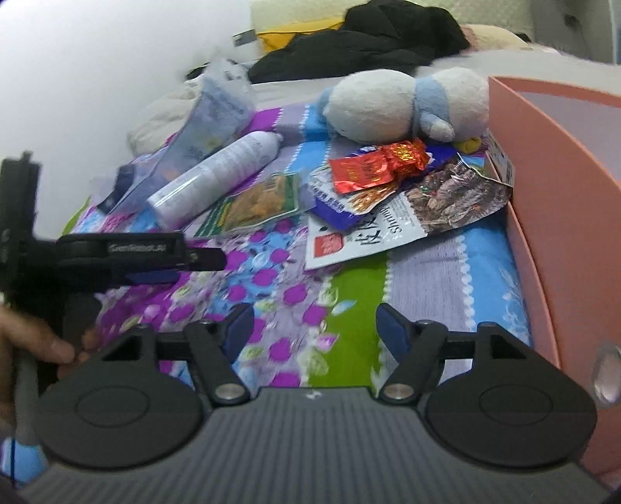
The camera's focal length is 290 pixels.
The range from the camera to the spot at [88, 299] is 6.0 inches.
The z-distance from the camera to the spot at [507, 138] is 7.4 inches.
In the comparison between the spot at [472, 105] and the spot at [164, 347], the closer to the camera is the spot at [164, 347].
